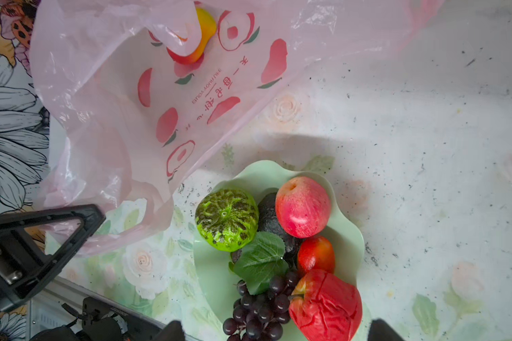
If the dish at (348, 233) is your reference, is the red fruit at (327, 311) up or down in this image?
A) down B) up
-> A
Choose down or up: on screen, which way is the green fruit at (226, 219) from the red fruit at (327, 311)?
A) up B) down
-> A
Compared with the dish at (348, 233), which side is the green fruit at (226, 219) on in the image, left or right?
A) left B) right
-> A
